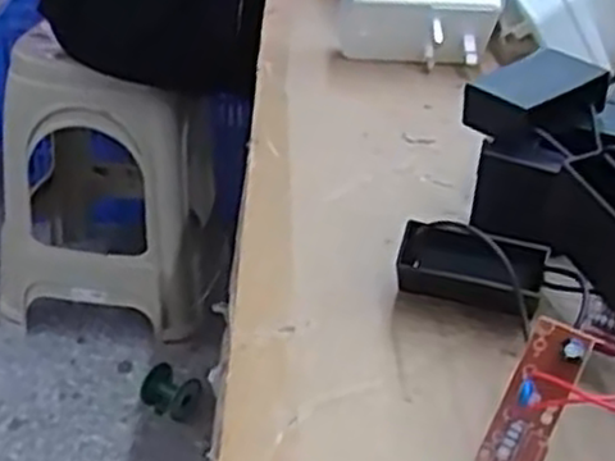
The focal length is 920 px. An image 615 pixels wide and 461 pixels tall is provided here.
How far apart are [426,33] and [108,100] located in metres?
0.939

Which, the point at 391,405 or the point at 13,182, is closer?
the point at 391,405

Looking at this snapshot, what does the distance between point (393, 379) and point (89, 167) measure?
5.048ft

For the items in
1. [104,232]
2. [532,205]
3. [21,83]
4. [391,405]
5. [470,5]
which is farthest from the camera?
[104,232]

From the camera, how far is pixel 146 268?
1.532m

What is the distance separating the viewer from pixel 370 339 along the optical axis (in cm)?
30.6

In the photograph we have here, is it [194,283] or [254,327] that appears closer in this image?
[254,327]

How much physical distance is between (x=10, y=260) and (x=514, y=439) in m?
1.414

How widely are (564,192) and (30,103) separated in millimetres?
1260

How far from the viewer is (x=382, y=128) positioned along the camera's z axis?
46.8 cm

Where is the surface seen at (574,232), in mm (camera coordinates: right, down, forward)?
(85, 1, 296)

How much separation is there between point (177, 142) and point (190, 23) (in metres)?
0.217

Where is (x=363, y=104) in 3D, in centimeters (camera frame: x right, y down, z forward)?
(3.0, -6.8, 50.1)

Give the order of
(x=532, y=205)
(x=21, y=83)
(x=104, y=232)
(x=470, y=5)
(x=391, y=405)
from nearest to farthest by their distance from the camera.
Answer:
(x=391, y=405)
(x=532, y=205)
(x=470, y=5)
(x=21, y=83)
(x=104, y=232)

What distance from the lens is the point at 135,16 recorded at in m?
1.536

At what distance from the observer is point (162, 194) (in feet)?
4.782

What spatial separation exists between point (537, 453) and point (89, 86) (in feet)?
4.077

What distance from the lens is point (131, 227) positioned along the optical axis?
6.146ft

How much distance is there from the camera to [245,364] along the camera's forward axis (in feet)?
0.971

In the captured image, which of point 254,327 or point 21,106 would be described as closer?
point 254,327

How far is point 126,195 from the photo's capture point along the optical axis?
189.7 cm

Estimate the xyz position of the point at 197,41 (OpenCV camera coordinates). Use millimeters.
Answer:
(-179, -308, 1505)

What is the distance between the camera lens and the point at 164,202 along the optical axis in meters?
1.474
